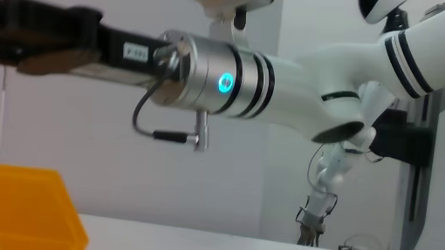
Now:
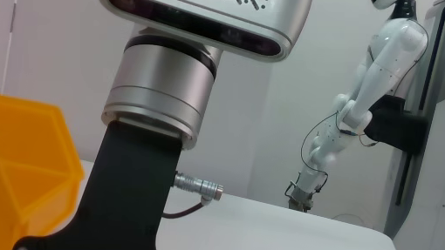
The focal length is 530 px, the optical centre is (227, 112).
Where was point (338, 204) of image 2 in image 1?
[351, 223]
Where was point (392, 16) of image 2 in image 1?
[385, 30]
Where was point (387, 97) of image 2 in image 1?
[389, 112]
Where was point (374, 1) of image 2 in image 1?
[365, 16]
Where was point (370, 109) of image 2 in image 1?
[373, 125]
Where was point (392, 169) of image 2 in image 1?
[401, 184]
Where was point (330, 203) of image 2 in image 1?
[342, 224]
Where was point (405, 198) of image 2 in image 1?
[418, 212]
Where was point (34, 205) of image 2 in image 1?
out of view
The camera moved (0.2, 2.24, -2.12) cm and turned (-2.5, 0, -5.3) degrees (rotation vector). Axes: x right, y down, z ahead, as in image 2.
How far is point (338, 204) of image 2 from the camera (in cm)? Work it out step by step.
Same point in image 1: (351, 223)
Lens distortion: small
Without the rotation = (351, 223) rotated by (2.5, 0, 5.3) degrees = (340, 210)
Shift in y = 210 - 204 = 6 px, too small to triangulate
Depth ≈ 227.2 cm
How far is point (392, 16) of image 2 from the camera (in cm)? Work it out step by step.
Same point in image 1: (385, 30)
Lens distortion: small
Without the rotation = (385, 30) rotated by (2.5, 0, 5.3) degrees = (394, 21)
Shift in y = 21 - 16 = 5 px, too small to triangulate
Depth ≈ 197.6 cm
